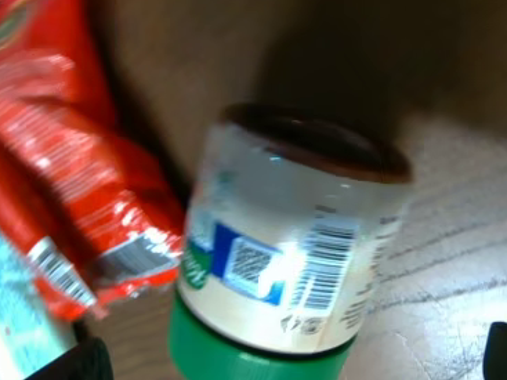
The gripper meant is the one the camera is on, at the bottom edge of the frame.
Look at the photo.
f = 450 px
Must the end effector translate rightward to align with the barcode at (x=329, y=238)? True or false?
true

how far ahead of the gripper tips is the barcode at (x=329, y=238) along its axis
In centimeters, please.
approximately 3.1 cm

